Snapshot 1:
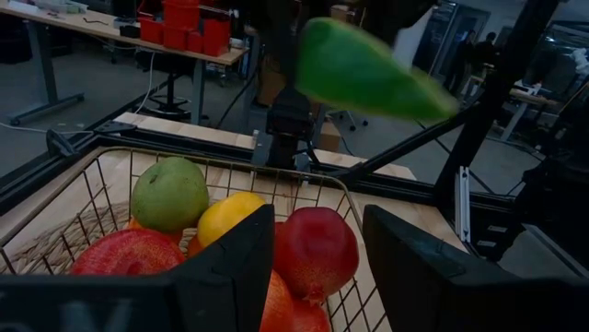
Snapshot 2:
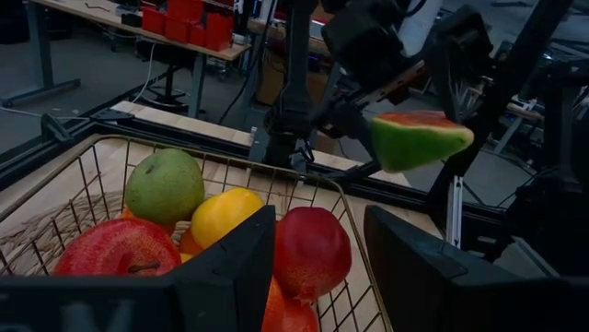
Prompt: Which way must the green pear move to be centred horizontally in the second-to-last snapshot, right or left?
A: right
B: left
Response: A

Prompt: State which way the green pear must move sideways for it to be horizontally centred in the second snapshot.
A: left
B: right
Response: B

